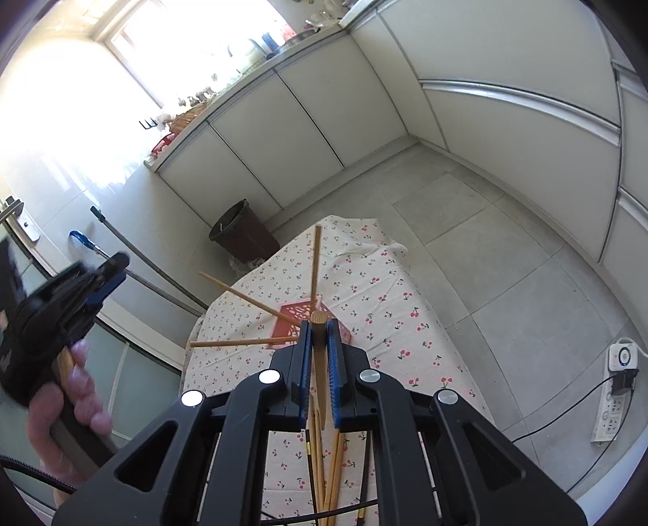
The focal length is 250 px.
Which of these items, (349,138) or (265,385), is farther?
(349,138)

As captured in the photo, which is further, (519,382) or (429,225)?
(429,225)

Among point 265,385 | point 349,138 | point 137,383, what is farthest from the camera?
point 349,138

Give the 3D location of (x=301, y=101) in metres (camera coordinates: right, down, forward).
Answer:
(-0.084, -0.771, 0.971)

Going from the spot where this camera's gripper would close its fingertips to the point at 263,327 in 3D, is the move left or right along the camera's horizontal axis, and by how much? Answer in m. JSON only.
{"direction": "left", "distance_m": 0.121}

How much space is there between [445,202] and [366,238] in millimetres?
454

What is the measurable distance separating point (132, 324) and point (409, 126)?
1.39 meters

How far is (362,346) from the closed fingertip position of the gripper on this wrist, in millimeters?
254

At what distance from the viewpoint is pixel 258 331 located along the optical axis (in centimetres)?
51.8

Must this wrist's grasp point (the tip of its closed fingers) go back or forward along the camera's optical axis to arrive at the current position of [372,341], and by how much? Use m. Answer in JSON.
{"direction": "forward", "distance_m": 0.228}

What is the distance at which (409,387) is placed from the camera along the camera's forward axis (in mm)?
278

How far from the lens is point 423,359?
0.29 metres

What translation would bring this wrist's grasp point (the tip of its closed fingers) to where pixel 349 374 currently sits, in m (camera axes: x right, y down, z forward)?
(0.009, -0.001, -0.052)

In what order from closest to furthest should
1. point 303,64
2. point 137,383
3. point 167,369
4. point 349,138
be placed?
point 137,383 < point 167,369 < point 303,64 < point 349,138

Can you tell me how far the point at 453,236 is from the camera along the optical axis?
69.9 cm

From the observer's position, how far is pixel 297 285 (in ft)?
1.75

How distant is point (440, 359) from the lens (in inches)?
10.91

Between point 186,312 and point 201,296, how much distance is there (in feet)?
0.47

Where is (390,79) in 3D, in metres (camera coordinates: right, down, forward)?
(0.308, -0.823, 0.831)

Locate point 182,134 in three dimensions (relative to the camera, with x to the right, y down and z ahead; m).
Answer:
(-0.670, -0.646, 0.955)

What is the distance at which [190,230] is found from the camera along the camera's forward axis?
1.15 metres

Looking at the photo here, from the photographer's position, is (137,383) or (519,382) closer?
(519,382)

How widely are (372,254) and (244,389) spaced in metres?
0.43

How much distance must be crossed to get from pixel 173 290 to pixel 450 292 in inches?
37.97

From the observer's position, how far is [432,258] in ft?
2.30

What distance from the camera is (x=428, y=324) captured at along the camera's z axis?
12.62 inches

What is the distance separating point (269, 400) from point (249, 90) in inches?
48.33
